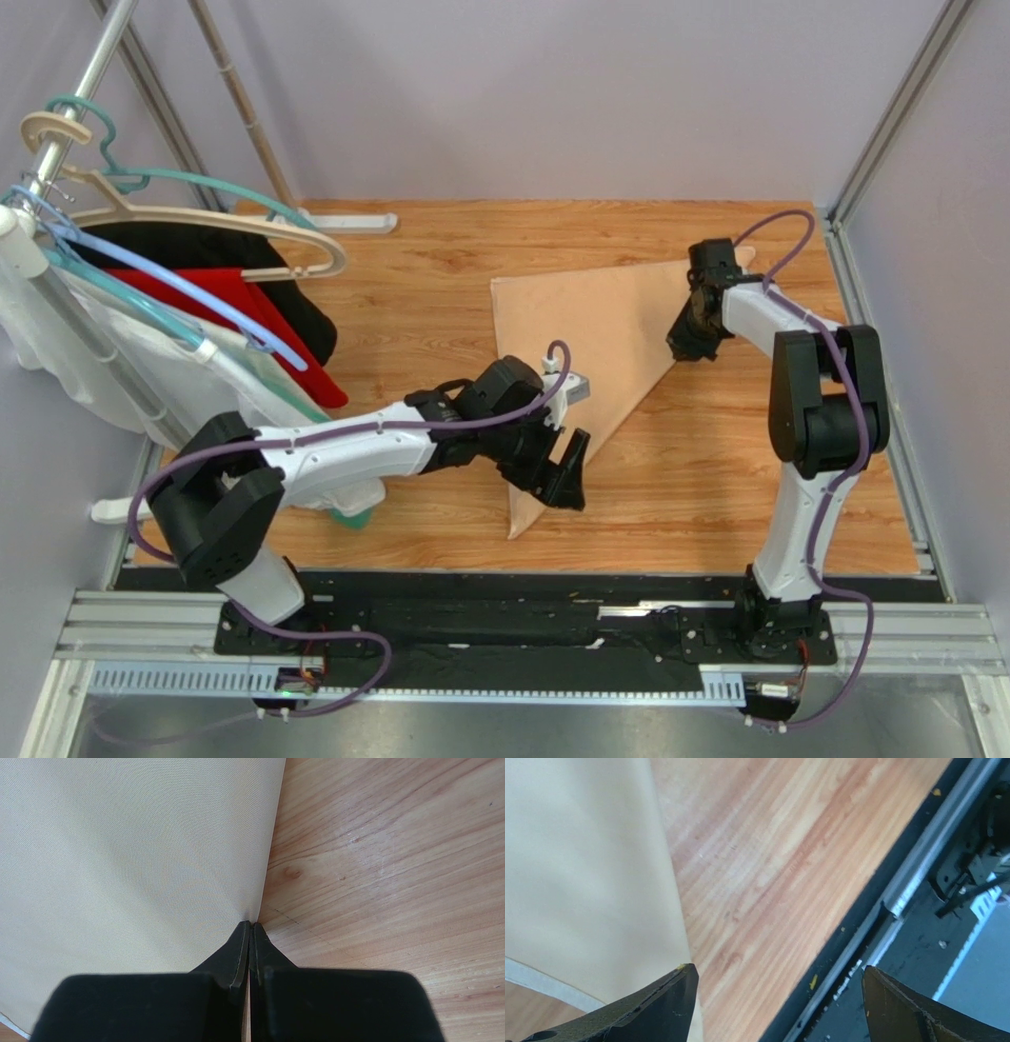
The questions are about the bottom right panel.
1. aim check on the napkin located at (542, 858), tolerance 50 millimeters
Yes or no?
no
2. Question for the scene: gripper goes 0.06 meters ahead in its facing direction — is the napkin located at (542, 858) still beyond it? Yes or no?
no
